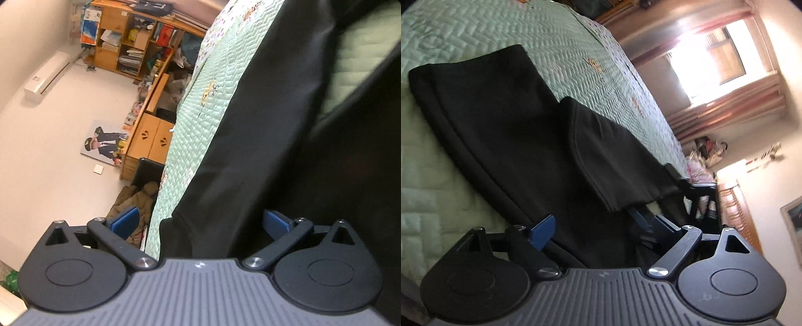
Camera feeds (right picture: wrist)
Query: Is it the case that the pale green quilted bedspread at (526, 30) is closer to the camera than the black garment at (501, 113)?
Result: no
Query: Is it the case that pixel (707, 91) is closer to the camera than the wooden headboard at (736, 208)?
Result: no
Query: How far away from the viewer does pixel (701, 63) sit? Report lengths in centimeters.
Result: 207.4 centimeters
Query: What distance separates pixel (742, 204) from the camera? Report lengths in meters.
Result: 1.703 meters
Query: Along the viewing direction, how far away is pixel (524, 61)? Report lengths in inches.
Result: 8.2 inches
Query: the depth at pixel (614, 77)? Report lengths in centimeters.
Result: 63.5 centimeters
